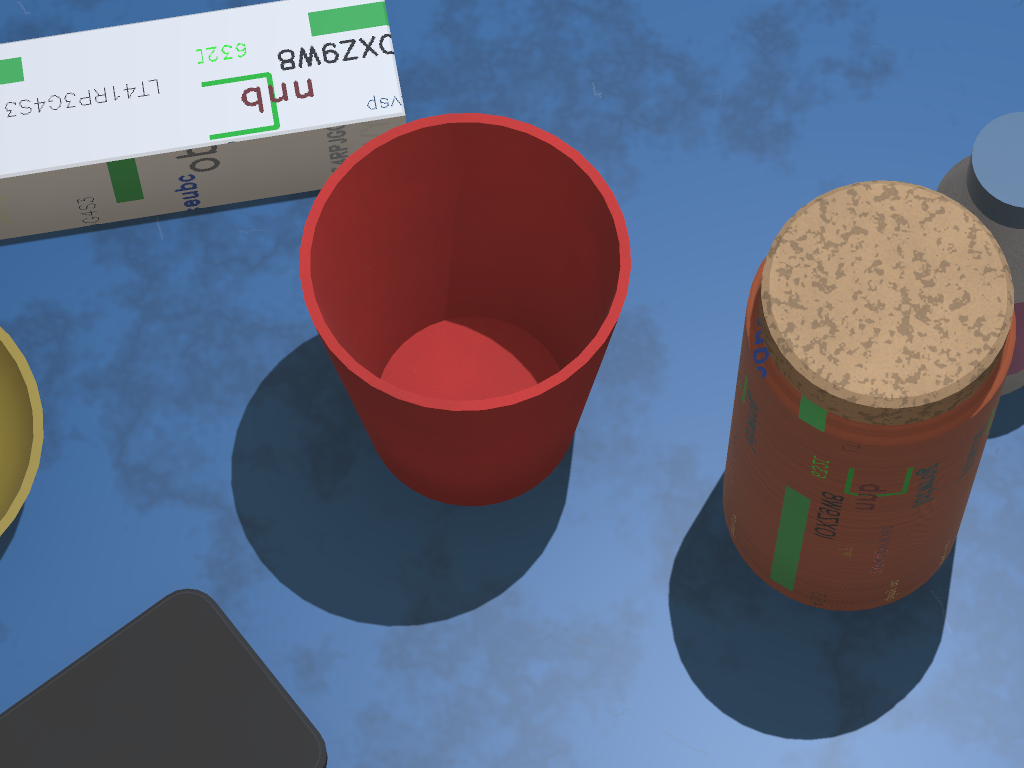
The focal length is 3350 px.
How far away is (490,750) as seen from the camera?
0.98 metres

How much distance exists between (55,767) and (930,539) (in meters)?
0.26

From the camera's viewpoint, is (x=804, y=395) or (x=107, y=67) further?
(x=107, y=67)

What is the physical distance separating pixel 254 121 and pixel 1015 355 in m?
0.24

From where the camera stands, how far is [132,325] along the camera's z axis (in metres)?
1.03

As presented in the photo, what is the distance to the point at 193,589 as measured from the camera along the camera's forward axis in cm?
99.0

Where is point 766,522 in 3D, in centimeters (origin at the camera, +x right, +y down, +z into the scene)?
(7.2, 3.9, 95.2)

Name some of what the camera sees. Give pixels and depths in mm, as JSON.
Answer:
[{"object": "jar", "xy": [865, 393], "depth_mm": 857}]

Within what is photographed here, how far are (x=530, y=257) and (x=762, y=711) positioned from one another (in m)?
0.15

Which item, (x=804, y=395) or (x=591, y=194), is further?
(x=591, y=194)

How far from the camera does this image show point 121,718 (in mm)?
972

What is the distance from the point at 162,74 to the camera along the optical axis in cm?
102.2

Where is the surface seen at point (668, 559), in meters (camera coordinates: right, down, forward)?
(0.047, 0.052, 1.000)

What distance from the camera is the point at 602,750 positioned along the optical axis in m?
0.98

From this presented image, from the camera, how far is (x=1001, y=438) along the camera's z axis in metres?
1.01

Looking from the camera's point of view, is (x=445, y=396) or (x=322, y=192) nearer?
(x=322, y=192)

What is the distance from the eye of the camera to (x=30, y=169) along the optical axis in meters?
1.01

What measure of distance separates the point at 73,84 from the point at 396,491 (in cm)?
15.9
